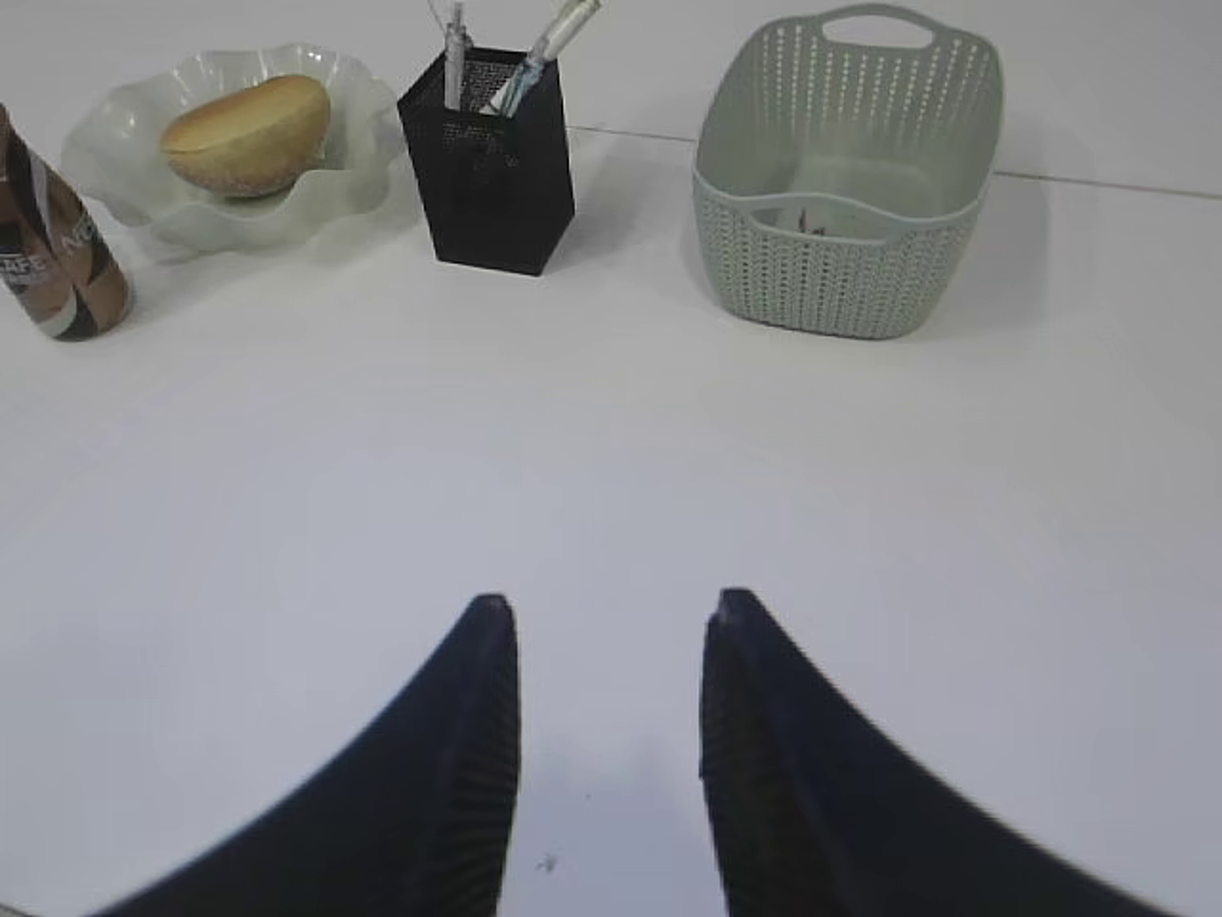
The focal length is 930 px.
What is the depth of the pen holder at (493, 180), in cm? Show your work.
True size: about 12.8 cm
Edge pixels: (474, 48), (498, 268)
Size in the image = sqrt((498 - 474)^2 + (268 - 48)^2) = 221 px
Distance = focal length * true size / size in the image = 930 * 12.8 / 221 = 53.9 cm
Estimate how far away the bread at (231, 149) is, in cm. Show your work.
True size: about 10.6 cm
Edge pixels: (175, 171), (329, 114)
Size in the image = sqrt((329 - 175)^2 + (171 - 114)^2) = 164 px
Distance = focal length * true size / size in the image = 930 * 10.6 / 164 = 60.1 cm
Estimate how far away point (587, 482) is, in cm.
46.7
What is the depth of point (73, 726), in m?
0.40
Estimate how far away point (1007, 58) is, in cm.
71.2
